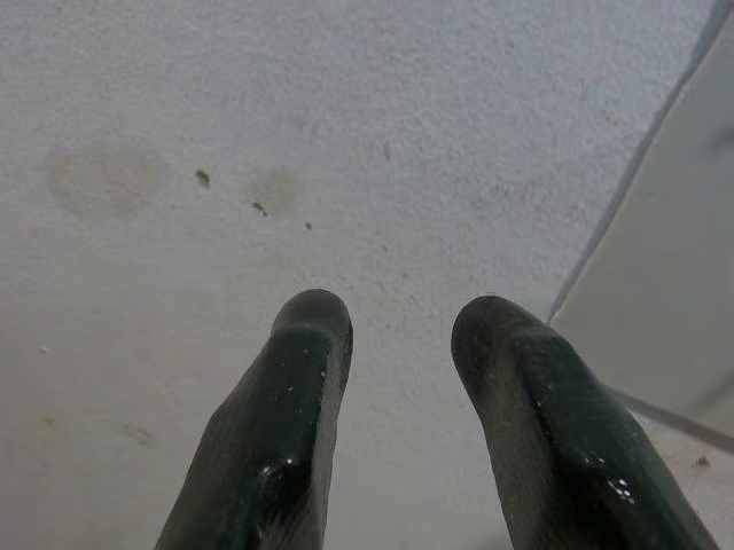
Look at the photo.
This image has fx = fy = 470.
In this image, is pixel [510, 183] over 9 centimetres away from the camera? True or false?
true
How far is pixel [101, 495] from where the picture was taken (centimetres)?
around 35.1 centimetres
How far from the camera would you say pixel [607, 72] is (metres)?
around 0.180 metres
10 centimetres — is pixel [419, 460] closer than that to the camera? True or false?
false
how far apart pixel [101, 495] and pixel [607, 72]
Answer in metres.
around 0.421 metres
